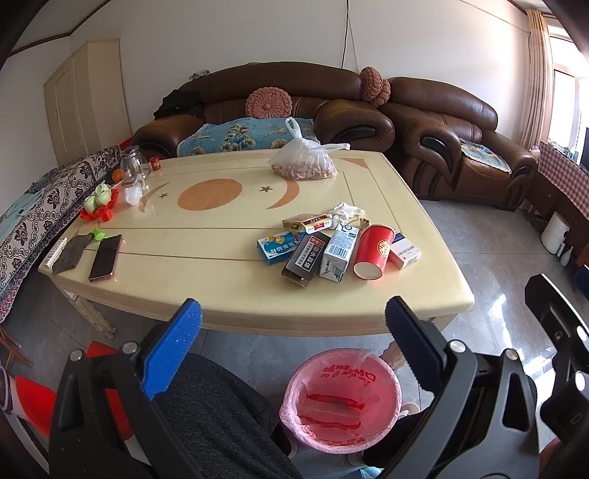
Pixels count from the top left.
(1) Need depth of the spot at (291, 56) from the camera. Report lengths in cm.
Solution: 157.6 centimeters
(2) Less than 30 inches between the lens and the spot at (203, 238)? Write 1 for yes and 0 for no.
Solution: 1
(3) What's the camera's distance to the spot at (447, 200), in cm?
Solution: 148.8 centimeters
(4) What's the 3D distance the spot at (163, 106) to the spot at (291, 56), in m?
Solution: 1.210 meters
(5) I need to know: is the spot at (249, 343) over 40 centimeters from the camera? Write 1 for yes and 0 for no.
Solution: 1
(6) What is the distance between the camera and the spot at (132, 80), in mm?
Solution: 1640 millimeters
